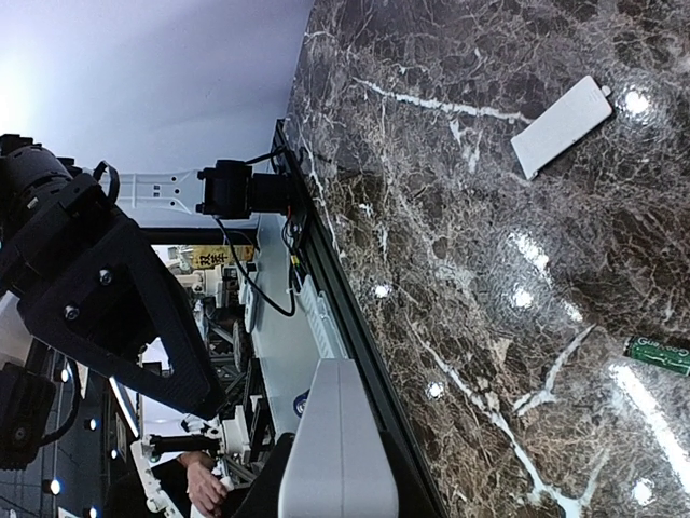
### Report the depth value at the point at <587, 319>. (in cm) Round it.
15 cm

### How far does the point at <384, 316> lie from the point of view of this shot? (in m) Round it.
0.33 m

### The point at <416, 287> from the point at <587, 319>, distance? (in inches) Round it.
6 in

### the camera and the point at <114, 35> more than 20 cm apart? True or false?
true

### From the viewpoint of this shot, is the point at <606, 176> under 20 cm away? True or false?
true

